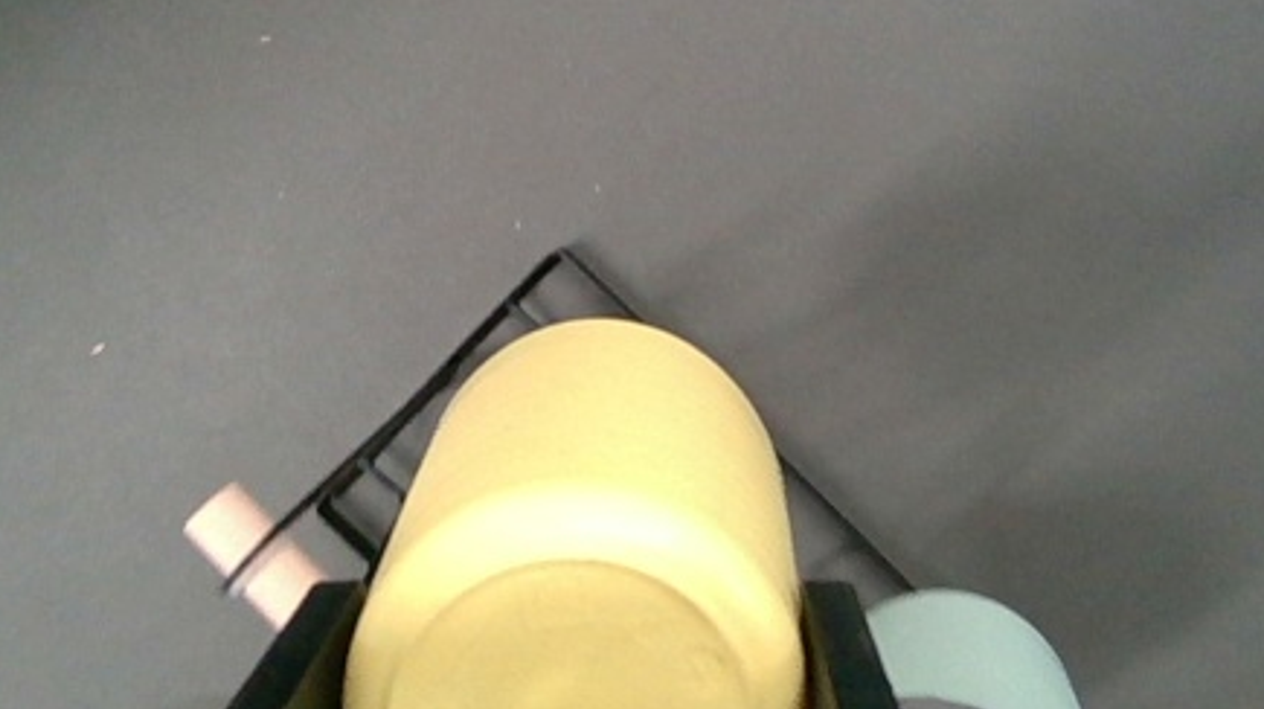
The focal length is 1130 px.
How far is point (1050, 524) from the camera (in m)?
0.399
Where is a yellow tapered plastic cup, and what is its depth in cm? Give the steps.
Location: (576, 669)
Edge pixels: (358, 631), (797, 631)
Span in pixels = 797 - 358 = 439 px
True span ≈ 5.4 cm
Distance = focal length * true span / span in pixels = 1130 * 5.4 / 439 = 13.9 cm
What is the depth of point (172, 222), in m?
0.406
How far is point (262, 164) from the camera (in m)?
0.402
